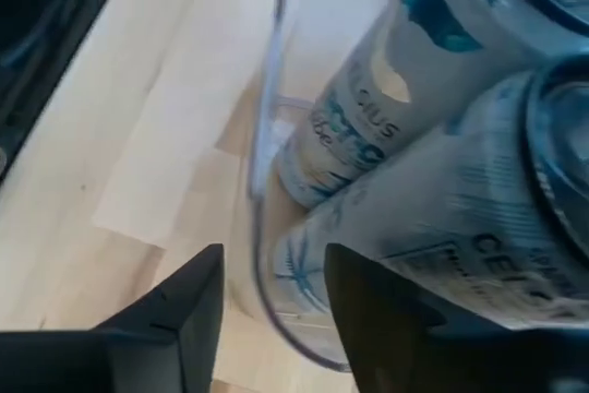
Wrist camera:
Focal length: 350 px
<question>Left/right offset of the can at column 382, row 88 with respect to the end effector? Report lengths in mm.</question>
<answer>Right by 34 mm</answer>
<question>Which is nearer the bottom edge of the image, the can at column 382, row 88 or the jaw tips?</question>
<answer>The jaw tips</answer>
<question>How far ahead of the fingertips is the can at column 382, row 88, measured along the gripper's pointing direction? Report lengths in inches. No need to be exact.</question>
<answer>Approximately 1 in</answer>
